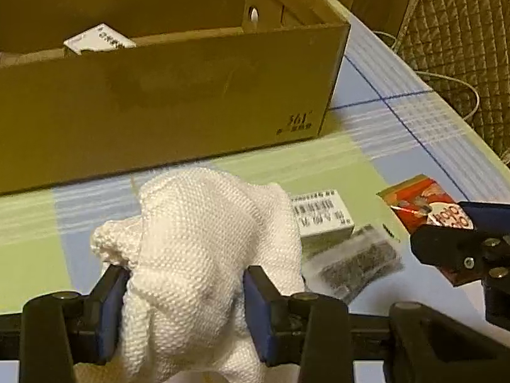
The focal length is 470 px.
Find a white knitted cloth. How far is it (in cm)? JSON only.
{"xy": [201, 226], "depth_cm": 14.1}
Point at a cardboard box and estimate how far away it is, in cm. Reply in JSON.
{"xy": [233, 63], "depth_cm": 35.4}
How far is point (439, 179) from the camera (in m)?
0.425
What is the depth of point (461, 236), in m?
0.173
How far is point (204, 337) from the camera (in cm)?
13.2
